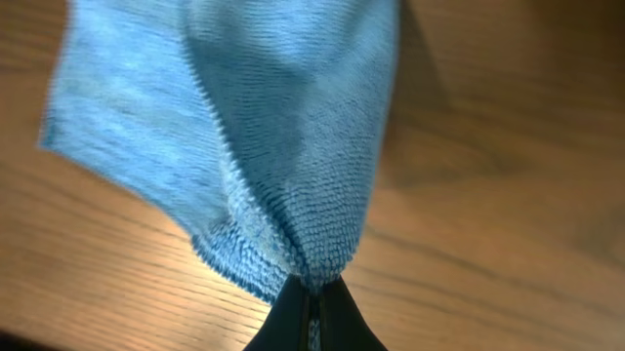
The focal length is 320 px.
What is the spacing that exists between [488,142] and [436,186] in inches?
1.40

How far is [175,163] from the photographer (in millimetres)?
194

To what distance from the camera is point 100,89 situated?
19.8 centimetres

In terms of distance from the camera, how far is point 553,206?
0.166 metres

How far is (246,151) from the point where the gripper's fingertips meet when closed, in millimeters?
66

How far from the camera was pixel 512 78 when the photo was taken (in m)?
0.163

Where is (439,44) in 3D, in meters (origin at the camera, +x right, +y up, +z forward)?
(0.069, 0.069, 0.167)

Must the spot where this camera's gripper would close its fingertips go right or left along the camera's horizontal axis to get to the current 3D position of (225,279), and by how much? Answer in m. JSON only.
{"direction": "left", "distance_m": 0.054}

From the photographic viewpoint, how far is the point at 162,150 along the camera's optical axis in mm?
195

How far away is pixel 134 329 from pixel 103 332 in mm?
26

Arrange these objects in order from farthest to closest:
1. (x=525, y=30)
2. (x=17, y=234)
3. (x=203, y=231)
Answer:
(x=17, y=234) > (x=203, y=231) > (x=525, y=30)

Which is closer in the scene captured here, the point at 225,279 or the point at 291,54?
the point at 291,54

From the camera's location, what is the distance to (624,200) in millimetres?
161

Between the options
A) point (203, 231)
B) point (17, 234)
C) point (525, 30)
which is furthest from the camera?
point (17, 234)

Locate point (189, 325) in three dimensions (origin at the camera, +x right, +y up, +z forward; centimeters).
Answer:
(-8.1, -10.2, 21.3)

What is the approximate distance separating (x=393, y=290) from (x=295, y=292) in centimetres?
12.9

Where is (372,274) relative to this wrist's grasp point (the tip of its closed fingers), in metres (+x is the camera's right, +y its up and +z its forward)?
(0.037, -0.024, 0.092)

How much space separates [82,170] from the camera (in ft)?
0.694

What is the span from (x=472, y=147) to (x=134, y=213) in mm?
211

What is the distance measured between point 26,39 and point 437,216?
282 mm

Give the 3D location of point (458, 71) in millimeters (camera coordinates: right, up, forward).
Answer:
(79, 54, 167)

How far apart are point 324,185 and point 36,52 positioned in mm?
224

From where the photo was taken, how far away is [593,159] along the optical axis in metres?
0.161

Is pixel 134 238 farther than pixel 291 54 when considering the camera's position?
Yes

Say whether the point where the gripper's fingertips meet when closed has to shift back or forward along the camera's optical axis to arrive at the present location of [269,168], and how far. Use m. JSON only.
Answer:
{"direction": "forward", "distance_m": 0.027}

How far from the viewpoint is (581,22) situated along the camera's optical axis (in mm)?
155

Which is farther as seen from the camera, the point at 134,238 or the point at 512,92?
the point at 134,238
